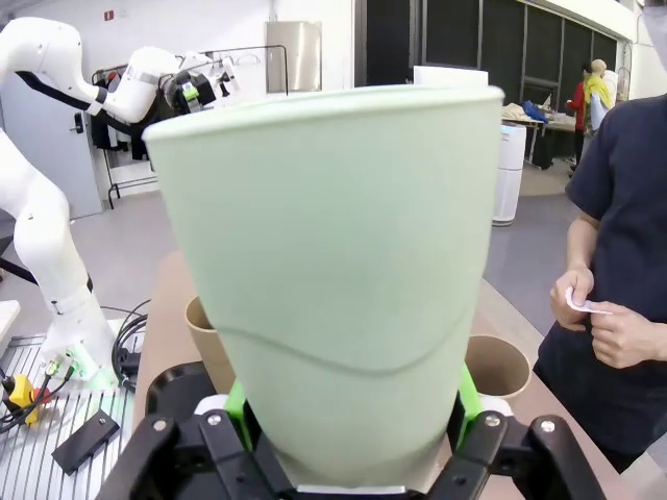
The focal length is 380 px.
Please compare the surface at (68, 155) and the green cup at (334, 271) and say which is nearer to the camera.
green cup at (334, 271)
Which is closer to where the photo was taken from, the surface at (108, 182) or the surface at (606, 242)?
surface at (606, 242)
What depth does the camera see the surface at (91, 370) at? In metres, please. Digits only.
0.65
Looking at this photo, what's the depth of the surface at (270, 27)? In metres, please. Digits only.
3.43
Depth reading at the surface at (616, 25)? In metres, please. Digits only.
4.08
